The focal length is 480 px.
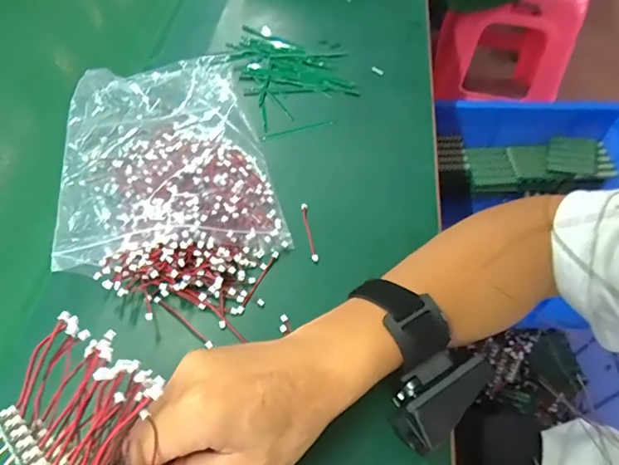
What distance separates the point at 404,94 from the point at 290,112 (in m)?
0.126

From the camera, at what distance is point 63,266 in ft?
1.105

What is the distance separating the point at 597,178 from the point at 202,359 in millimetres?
873

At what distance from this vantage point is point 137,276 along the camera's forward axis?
1.131 ft

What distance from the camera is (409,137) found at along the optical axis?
47.3 centimetres

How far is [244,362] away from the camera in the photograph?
0.813 feet

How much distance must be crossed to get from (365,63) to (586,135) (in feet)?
1.925

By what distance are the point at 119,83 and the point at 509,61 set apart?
65.83 inches

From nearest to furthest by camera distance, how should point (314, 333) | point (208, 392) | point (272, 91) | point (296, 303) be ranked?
point (208, 392) < point (314, 333) < point (296, 303) < point (272, 91)

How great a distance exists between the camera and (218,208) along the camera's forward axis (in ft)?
1.262

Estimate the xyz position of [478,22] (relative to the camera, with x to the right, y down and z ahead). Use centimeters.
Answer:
(43.3, -54.0, 123.9)

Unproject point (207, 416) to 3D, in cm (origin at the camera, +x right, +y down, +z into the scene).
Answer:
(-4.6, 8.3, 22.0)

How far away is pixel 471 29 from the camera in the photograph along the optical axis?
1.262 meters

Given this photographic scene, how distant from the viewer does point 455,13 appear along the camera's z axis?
121.5 centimetres

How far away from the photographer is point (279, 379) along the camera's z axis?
244 millimetres

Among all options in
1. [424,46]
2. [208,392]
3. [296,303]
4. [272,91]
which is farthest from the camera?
[424,46]

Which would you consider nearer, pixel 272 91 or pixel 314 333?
pixel 314 333

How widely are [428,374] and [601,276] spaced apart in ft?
0.405

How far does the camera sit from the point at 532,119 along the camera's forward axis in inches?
35.72

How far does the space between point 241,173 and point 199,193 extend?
0.042 metres

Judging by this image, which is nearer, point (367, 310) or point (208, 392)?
point (208, 392)

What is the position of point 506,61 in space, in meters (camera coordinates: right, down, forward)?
(0.730, -0.632, 1.791)
